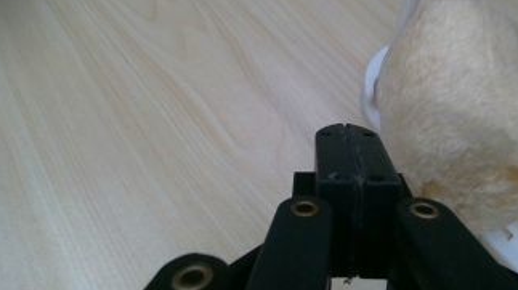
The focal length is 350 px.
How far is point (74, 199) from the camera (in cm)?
16.6
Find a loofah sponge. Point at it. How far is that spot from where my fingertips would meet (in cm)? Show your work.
Where the fingertips would meet: at (336, 146), depth ≈ 11.2 cm
Loofah sponge: at (470, 145), depth ≈ 11.5 cm
Ahead = object depth − fingertip depth = 11.5 − 11.2 = 0.3 cm
Right of the fingertips ≈ 4.5 cm
Down from the fingertips ≈ 0.0 cm
Total distance = √(ahead² + right² + down²) = √(0.3² + 4.5² + 0.0²) = 4.5 cm
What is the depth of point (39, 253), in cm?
15.4
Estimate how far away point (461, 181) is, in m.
0.123
